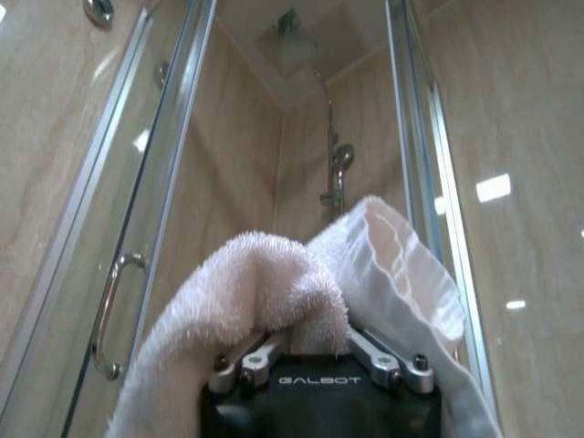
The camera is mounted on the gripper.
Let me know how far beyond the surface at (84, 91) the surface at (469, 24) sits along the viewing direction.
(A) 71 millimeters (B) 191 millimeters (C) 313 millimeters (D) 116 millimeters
C
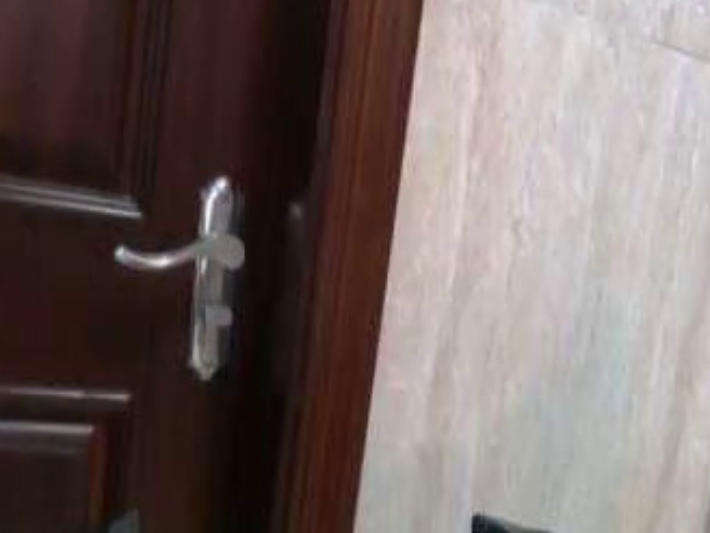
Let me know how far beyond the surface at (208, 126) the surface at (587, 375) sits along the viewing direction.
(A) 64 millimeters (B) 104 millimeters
B
